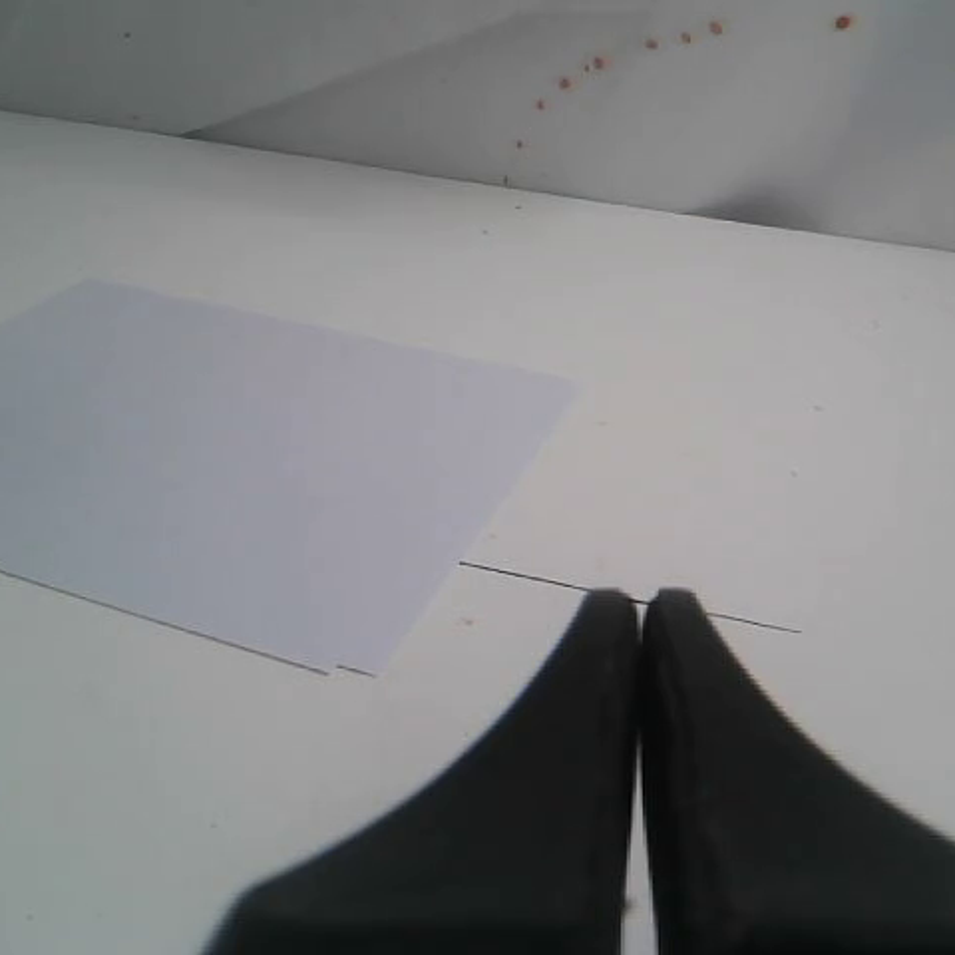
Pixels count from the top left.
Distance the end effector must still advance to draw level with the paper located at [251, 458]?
Roughly 31.0 centimetres ahead of the tips.
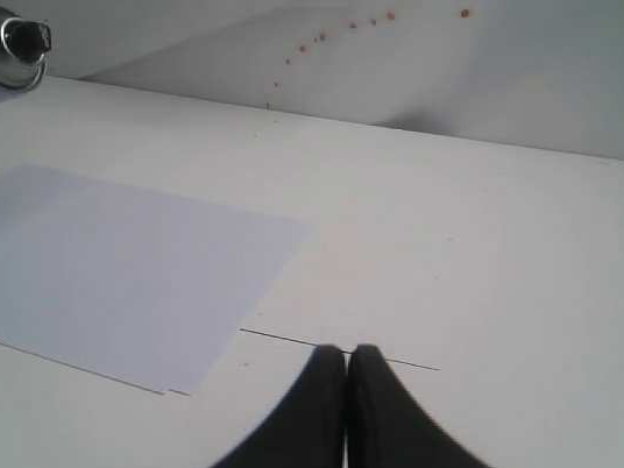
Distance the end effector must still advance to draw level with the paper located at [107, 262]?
Roughly 31.8 centimetres ahead of the tips.
